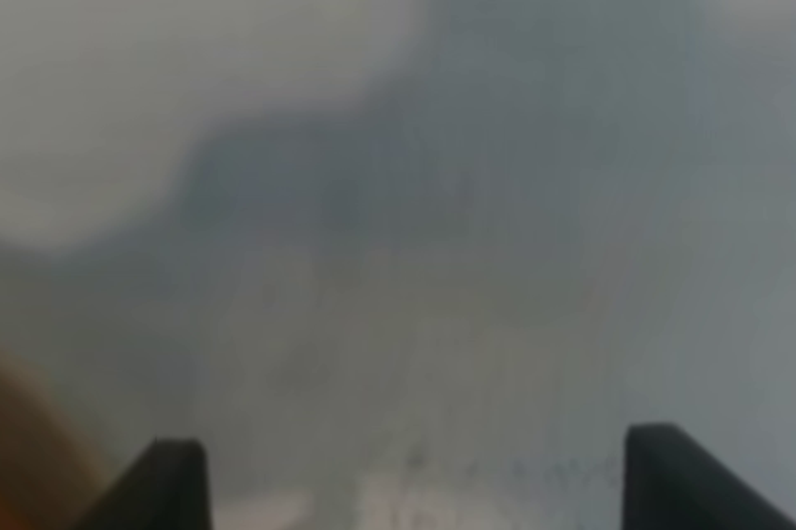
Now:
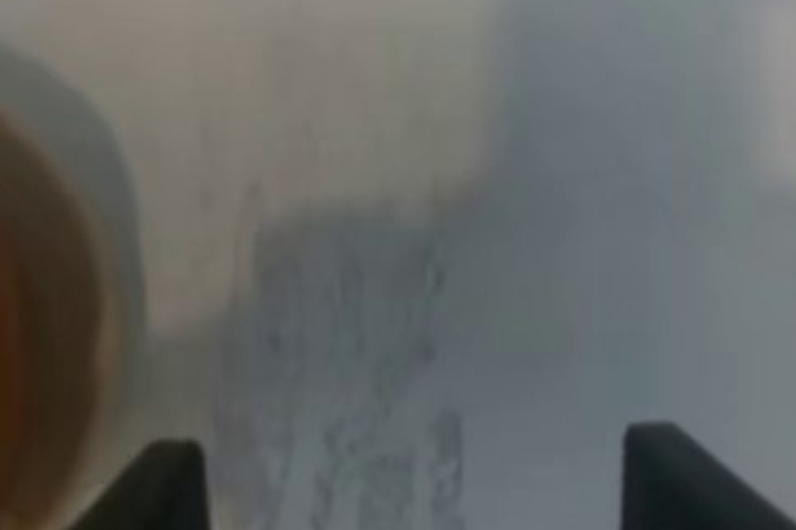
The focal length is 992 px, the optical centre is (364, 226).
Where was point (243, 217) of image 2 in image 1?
[410, 483]
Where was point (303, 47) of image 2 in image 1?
[494, 289]
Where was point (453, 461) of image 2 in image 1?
out of view
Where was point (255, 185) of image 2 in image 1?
[426, 447]
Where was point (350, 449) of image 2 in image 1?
out of view
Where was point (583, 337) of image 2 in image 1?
out of view
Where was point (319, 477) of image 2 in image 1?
out of view
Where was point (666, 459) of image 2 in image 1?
on the gripper
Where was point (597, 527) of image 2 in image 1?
out of view
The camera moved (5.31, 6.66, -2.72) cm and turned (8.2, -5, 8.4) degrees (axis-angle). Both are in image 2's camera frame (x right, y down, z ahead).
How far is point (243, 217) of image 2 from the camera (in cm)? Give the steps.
Match in image 1: (410, 483)
Lens distortion: small
With the camera's turn undone = (410, 483) rotated by (-8.2, 5, -8.4) degrees = (552, 628)
Disparity in y = 628 - 217 = 411 px
Pixels from centre = 628 - 226 = 402 px
Depth = (focal length * move down - pixels from centre * move ahead) / disparity = (992 * 6.66 - 402 * (-2.72)) / 411 = (6606.72 - (-1093.44)) / 411 = 7700.16 / 411 = 18.7 cm
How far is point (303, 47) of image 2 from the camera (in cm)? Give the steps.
Match in image 1: (494, 289)
Lens distortion: small
With the camera's turn undone = (494, 289) rotated by (-8.2, 5, -8.4) degrees = (605, 409)
Disparity in y = 409 - 47 = 362 px
Pixels from centre = 409 - 226 = 183 px
Depth = (focal length * move down - pixels from centre * move ahead) / disparity = (992 * 6.66 - 183 * (-2.72)) / 362 = (6606.72 - (-497.76)) / 362 = 7104.48 / 362 = 19.6 cm
